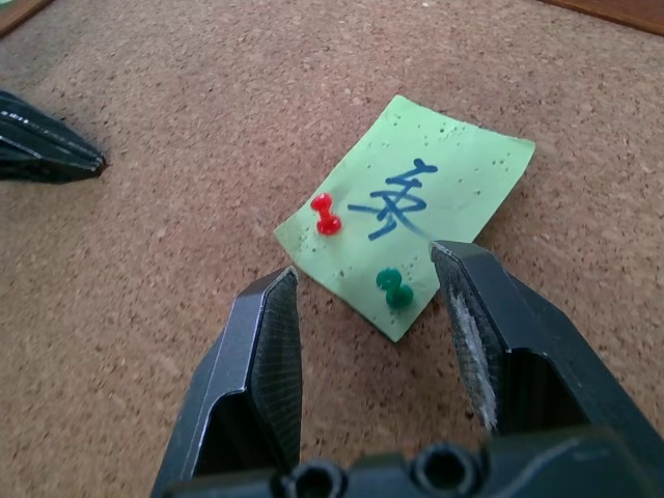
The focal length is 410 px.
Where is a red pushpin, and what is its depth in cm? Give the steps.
Position in the image: (326, 215)
Endpoints: (318, 195), (332, 234)
Span in the image = √((332 - 318)² + (234 - 195)²) = 41 px
Real span ≈ 1.3 cm
Depth = focal length × real span / span in the image = 410 × 1.3 / 41 = 13.0 cm
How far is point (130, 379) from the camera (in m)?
0.123
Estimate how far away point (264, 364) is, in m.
0.073
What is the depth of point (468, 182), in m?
0.134
